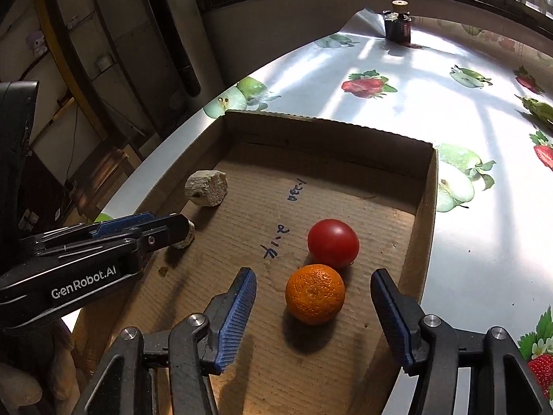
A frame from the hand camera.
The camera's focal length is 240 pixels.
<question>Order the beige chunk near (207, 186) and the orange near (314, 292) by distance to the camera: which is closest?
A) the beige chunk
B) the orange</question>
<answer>B)</answer>
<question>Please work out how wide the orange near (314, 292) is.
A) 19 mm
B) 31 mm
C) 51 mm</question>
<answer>B)</answer>
